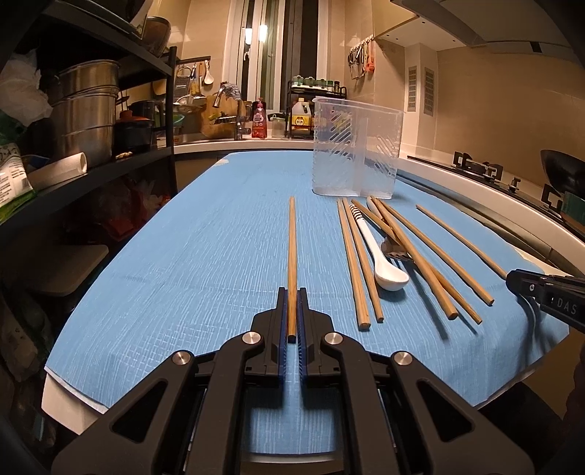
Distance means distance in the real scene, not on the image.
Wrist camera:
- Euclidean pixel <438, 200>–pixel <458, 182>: 8.4 centimeters
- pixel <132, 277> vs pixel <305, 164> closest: pixel <132, 277>
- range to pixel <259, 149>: 97.2 centimeters
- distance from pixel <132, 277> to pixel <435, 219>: 36.1 centimeters
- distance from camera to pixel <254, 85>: 137.4 centimeters
